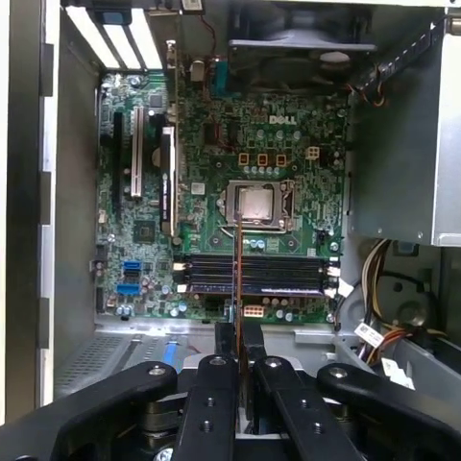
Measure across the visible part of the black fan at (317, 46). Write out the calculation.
Actual size ≈ 8.9 cm
Edge pixels: (229, 45), (375, 48)
Apparent size = √((375 - 229)² + (48 - 45)²) = 146 px
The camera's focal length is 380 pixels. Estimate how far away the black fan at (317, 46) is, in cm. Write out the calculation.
Distance = focal length × actual size / apparent size = 380 × 8.9 / 146 = 23.2 cm
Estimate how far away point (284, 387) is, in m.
0.103
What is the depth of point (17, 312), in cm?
22.8
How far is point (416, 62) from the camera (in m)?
0.259
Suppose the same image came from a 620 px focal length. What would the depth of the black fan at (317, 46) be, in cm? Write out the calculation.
Distance = focal length × actual size / apparent size = 620 × 8.9 / 146 = 37.8 cm
